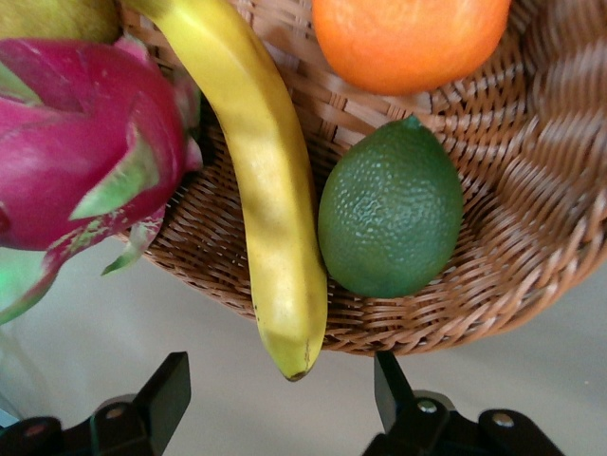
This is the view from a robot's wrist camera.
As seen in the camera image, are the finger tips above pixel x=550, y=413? Yes.
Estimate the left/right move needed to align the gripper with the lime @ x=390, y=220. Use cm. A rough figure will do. I'd say 5 cm to the right.
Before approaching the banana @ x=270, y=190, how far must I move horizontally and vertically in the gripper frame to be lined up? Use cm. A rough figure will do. Move the gripper 1 cm to the left and 8 cm up.
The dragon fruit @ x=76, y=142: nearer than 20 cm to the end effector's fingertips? yes
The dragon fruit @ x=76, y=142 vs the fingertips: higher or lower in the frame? In the frame, the dragon fruit @ x=76, y=142 appears higher than the fingertips.
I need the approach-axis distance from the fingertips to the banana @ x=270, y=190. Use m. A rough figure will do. Estimated 0.02 m.
